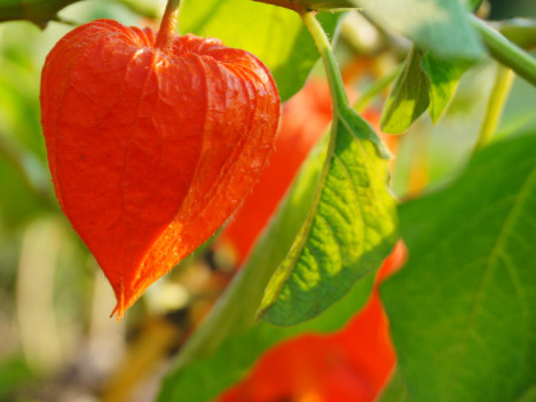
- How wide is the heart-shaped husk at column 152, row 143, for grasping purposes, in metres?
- Roughly 0.051 metres.
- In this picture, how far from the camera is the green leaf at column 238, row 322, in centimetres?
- Roughly 31.9 centimetres.
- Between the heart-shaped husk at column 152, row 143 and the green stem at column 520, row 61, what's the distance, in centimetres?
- Roughly 6.9 centimetres.
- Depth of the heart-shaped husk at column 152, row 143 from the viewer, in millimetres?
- Roughly 251 millimetres.
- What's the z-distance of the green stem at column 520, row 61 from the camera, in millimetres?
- Roughly 259 millimetres.
